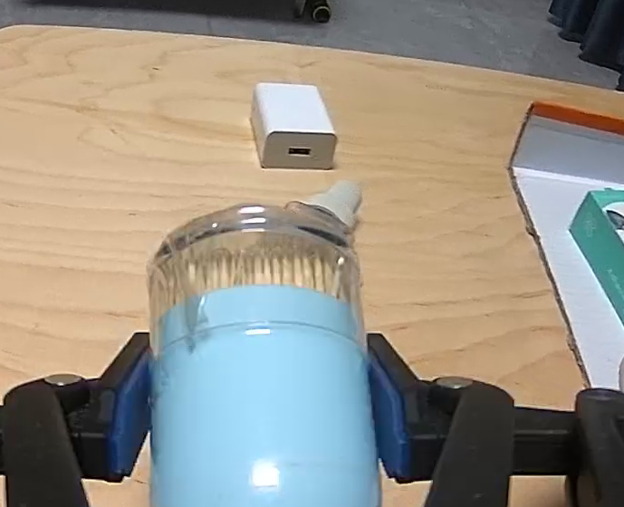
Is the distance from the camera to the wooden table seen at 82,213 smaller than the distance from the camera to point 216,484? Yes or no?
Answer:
no
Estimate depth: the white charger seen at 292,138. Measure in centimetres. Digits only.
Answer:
35.8
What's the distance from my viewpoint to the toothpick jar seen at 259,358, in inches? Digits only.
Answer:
4.8
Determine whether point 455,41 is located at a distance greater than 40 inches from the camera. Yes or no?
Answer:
yes
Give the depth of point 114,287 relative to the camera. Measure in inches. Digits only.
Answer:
11.3
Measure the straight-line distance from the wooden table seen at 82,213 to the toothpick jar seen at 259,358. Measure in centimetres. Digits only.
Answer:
22.3
